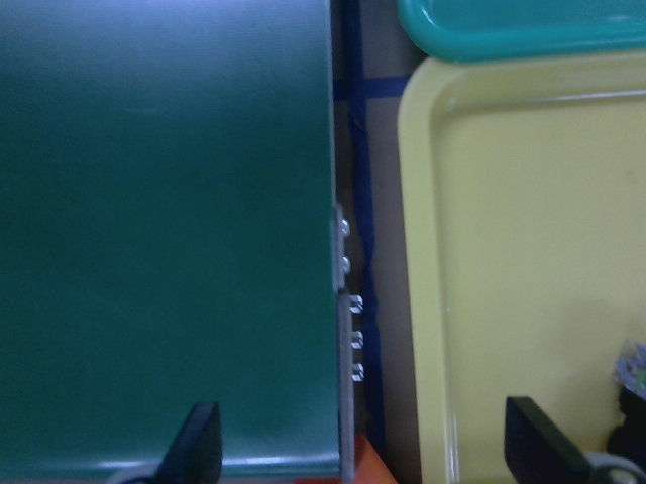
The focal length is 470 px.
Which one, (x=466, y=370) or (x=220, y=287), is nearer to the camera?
(x=220, y=287)

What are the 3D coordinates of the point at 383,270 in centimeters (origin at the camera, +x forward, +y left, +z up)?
(25.0, -3.1, -1.5)

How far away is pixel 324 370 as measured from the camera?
0.182 meters

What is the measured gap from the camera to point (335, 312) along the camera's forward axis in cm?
18.0

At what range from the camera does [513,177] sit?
243 millimetres

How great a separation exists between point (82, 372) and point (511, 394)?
0.696 feet

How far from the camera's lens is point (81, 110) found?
17.3cm

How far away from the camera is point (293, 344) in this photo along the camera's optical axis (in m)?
0.181

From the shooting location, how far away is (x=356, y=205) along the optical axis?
0.809 feet

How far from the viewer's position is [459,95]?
22.4cm

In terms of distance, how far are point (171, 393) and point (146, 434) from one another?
20 mm

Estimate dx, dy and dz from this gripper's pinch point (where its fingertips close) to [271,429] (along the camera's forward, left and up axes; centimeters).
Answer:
(2.5, 3.3, -1.6)

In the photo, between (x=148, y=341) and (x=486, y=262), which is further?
(x=486, y=262)

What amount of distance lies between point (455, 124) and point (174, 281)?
0.157m

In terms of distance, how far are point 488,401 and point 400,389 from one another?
0.159 ft

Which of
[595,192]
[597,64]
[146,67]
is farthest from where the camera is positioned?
[595,192]

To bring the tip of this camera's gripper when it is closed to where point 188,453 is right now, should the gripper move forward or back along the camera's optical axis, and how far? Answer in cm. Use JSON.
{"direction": "back", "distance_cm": 4.4}

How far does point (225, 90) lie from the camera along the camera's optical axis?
0.563 ft

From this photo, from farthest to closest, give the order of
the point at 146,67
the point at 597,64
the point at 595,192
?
the point at 595,192, the point at 597,64, the point at 146,67

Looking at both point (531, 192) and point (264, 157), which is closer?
point (264, 157)

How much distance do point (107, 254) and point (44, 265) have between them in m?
0.025

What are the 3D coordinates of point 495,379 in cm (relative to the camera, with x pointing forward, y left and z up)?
(25.5, -9.2, -7.5)

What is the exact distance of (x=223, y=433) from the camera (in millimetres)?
185

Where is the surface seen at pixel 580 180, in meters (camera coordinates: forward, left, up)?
(0.243, -0.132, 0.032)

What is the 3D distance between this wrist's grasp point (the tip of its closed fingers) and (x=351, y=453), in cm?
3.6

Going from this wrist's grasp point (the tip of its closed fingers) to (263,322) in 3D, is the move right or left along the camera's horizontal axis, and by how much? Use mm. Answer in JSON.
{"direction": "left", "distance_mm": 35}

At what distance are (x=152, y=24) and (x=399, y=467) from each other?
0.247 metres
